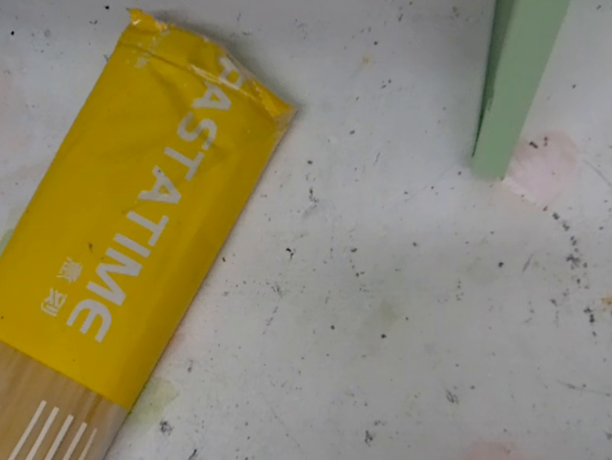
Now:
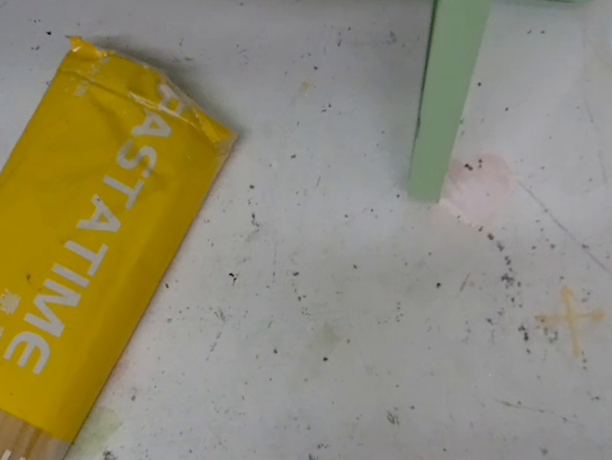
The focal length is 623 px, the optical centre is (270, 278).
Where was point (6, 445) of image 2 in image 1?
[69, 410]
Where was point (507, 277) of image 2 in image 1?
[573, 257]
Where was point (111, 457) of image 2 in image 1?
[167, 427]
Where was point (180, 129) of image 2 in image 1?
[240, 102]
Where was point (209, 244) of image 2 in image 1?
[266, 219]
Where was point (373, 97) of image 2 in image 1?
[434, 73]
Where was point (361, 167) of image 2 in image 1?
[421, 143]
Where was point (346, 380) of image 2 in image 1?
[404, 358]
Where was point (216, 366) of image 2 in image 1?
[273, 340]
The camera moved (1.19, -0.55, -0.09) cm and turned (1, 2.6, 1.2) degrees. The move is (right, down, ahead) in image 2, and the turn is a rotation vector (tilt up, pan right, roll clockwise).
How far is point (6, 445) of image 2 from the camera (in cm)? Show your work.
Match in image 1: (69, 410)
Lens distortion: small, but non-square pixels can throw off triangulation
Depth ≈ 22.2 cm
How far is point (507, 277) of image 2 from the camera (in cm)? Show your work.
Match in image 1: (573, 257)
Lens distortion: small
With the camera's turn undone = (573, 257) rotated by (-1, -2.6, -1.2) degrees = (538, 262)
Parallax in x = 538 − 507 = 31 px
Pixels from centre = 538 − 270 = 268 px
Depth = (focal length × move right − pixels from centre × move ahead) ÷ parallax = (623 × 1.19 − 268 × (-0.09)) ÷ 31 = (741.37 − (-24.12)) ÷ 31 = 765.49 ÷ 31 = 24.7 cm
